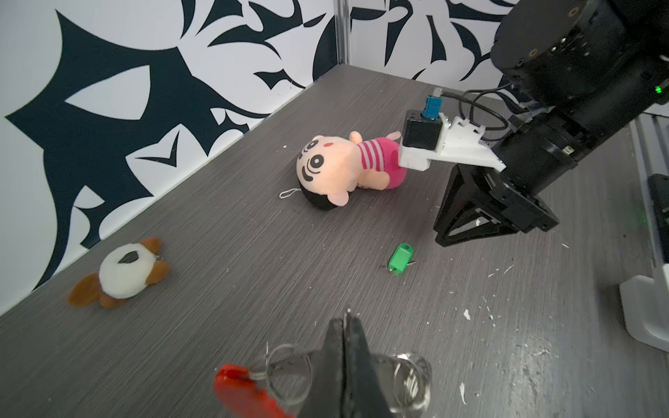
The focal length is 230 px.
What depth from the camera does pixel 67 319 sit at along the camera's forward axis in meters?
0.306

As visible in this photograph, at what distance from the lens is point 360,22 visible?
2.321 ft

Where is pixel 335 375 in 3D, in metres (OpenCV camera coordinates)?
(-0.002, 0.046, 0.065)

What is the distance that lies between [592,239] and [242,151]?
62.3 centimetres

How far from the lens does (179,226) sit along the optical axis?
1.276ft

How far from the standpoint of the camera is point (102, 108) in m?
0.355

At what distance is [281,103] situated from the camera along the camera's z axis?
64.7 centimetres

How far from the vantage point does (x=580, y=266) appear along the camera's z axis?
0.317 m

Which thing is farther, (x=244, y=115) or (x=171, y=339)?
(x=244, y=115)

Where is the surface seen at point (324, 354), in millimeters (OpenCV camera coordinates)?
(-6, 45, 72)

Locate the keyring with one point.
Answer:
[241,387]

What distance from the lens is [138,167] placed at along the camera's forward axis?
1.372 feet

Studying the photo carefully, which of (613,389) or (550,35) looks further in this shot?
(613,389)

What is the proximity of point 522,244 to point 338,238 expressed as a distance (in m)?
0.269

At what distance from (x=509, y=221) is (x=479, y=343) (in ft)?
0.464

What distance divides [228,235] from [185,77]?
0.294 metres

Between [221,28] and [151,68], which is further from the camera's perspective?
[221,28]

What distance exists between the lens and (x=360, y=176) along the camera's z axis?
0.368m
